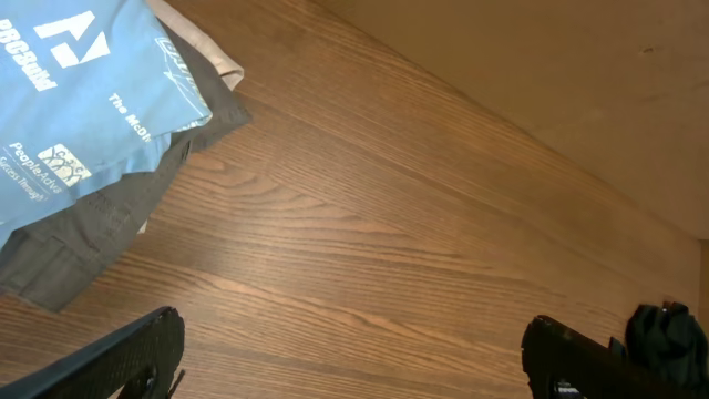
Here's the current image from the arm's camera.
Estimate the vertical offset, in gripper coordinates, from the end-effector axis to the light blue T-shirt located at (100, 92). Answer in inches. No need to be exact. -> up: 1 inch
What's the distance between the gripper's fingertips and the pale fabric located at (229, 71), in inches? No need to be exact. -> 14 inches
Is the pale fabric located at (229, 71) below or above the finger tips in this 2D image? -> above
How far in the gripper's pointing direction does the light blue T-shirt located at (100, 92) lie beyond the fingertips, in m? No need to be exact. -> 0.22 metres
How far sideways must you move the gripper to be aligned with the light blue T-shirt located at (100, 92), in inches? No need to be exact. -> left: 8 inches
